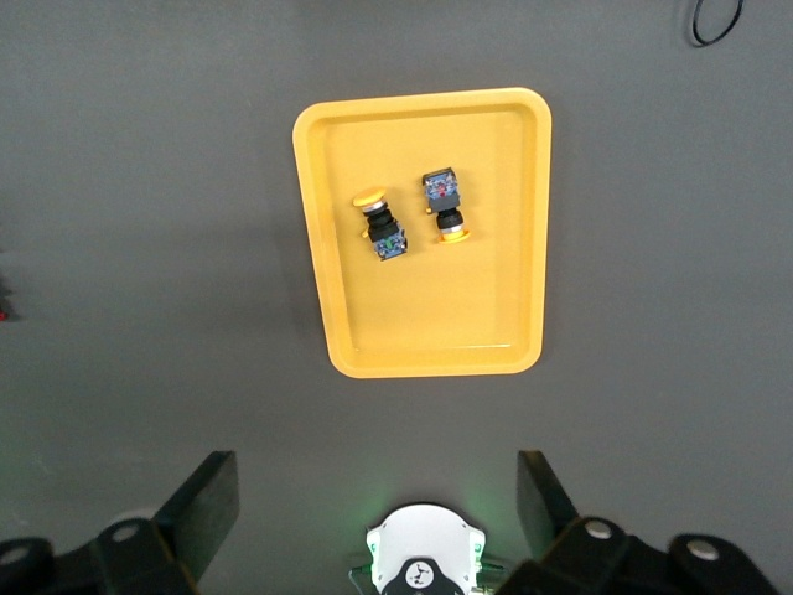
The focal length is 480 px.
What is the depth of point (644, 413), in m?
0.653
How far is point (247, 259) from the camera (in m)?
0.596
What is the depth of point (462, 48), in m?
0.482
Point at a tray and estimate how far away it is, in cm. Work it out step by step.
Location: (434, 324)
Edge pixels: (421, 95), (431, 376)
Span in pixels = √((431 - 421)² + (376 - 95)²) = 281 px
Physical span ≈ 33.5 cm
Distance from the camera = focal length · physical span / span in pixels = 480 · 33.5 / 281 = 57.2 cm
